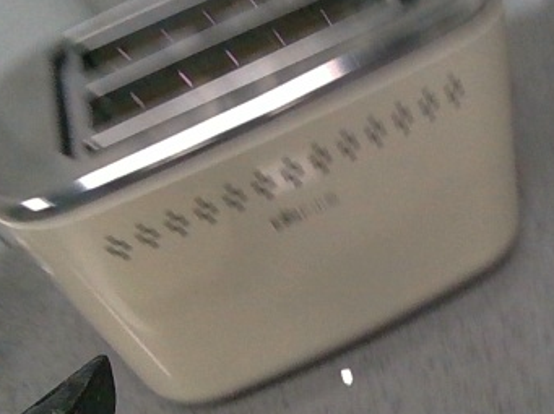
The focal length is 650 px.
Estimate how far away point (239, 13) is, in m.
0.35
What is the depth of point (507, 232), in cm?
37.0
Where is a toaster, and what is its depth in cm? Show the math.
Pixel: (255, 163)
Edge pixels: (38, 260), (505, 56)
Size in the image = sqrt((505 - 38)**2 + (260 - 56)**2) = 510 px
True size ~ 22.4 cm
Depth = focal length * true size / size in the image = 650 * 22.4 / 510 = 28.5 cm
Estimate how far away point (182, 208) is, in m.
0.27
